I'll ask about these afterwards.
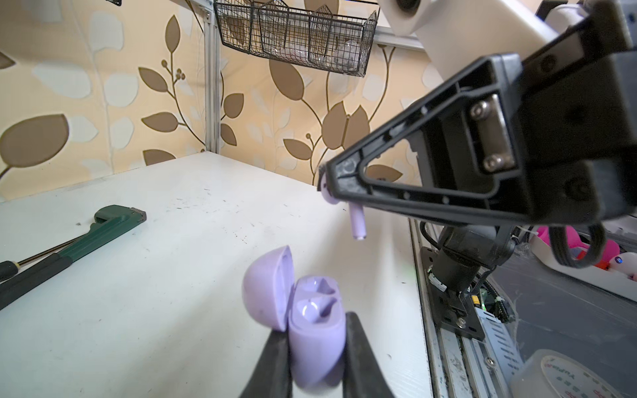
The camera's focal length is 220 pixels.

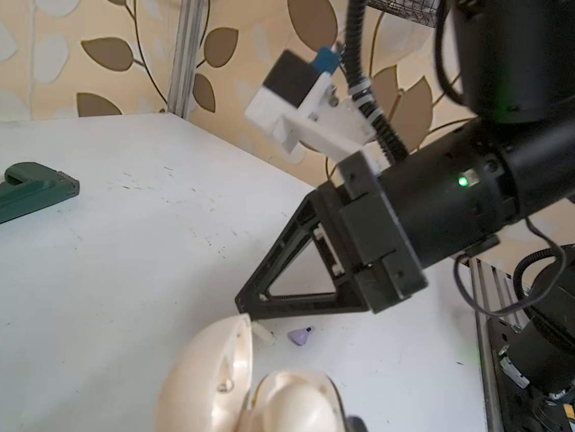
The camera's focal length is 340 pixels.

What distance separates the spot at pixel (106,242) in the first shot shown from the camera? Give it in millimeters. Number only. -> 340
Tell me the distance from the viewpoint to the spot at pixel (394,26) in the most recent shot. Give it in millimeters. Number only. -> 633
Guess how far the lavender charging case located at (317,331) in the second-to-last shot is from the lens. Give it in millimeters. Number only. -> 72
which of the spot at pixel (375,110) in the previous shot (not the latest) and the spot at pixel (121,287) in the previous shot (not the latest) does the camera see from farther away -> spot at pixel (375,110) in the previous shot (not the latest)
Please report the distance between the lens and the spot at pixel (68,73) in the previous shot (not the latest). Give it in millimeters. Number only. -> 431
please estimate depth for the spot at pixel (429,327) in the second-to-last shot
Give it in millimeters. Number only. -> 325
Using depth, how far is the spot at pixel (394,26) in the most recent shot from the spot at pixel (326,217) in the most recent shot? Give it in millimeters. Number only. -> 579
